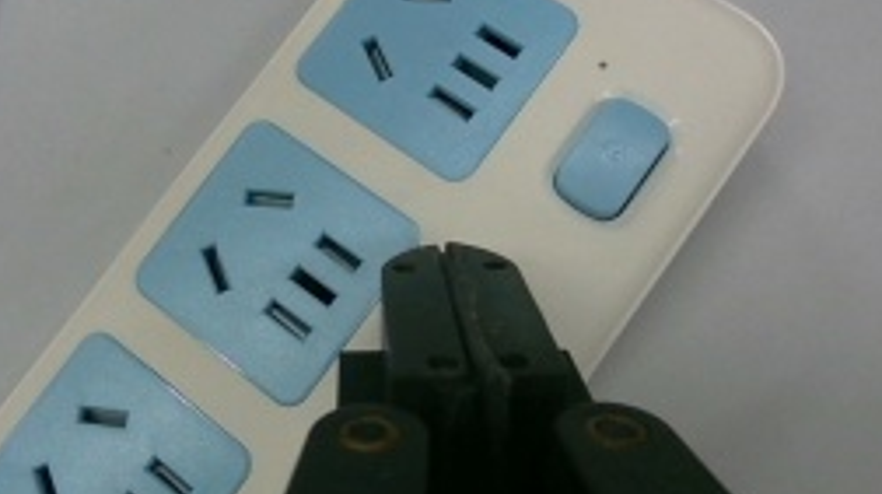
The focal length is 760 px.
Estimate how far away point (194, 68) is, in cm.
16.1
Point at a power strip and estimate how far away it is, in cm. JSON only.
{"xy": [512, 96], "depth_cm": 11.8}
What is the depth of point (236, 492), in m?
0.111
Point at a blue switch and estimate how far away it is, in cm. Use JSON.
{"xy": [614, 148], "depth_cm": 11.4}
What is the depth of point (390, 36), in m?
0.123
